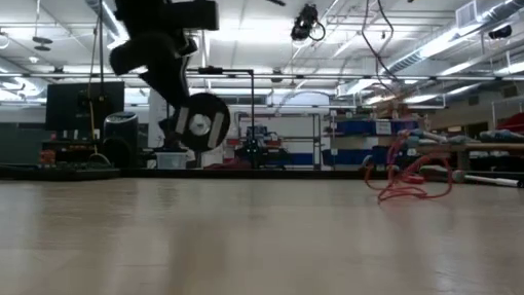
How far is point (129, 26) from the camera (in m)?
0.388
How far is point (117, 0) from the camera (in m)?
0.385
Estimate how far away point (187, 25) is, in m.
0.379
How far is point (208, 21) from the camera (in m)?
0.376
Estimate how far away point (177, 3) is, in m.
0.377
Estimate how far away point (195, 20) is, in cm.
37.7
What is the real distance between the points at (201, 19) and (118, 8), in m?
0.097
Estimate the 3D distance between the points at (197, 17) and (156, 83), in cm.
9.1
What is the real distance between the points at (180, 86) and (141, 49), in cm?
9.2
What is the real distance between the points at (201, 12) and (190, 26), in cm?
1.9
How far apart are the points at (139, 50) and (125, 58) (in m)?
0.015
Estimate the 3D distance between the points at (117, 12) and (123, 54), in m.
0.089
